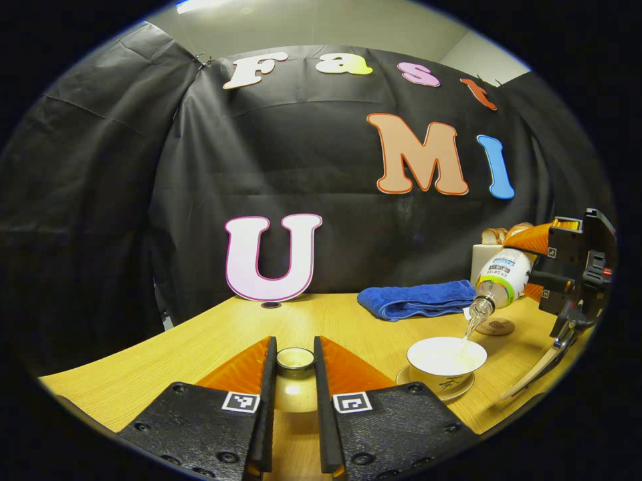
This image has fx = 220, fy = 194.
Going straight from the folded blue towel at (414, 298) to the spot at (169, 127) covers 1.12 m.
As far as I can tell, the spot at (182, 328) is 0.30 m from the camera.
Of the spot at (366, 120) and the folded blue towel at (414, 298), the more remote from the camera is the spot at (366, 120).
